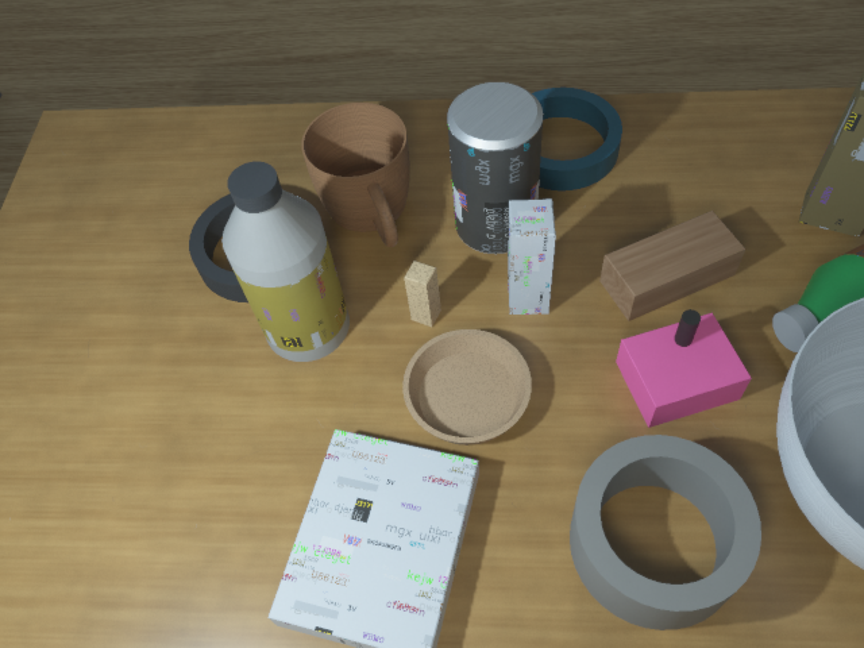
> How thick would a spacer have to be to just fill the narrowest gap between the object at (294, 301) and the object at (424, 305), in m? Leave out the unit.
0.047
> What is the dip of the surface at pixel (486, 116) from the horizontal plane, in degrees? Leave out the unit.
0
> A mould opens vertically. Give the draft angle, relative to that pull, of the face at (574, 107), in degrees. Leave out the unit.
0
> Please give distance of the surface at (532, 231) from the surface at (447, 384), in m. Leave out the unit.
0.126
